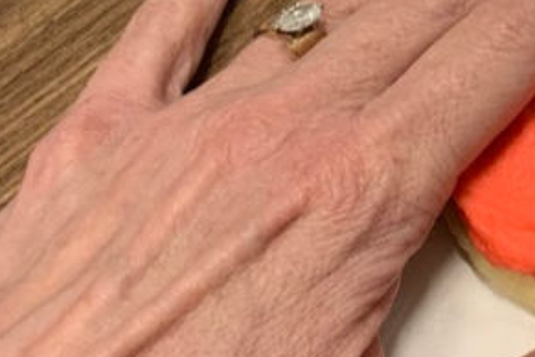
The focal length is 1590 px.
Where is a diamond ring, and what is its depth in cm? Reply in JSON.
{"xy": [296, 26], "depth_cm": 36.9}
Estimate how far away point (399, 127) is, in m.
0.335
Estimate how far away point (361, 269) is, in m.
0.330
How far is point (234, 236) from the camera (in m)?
0.325
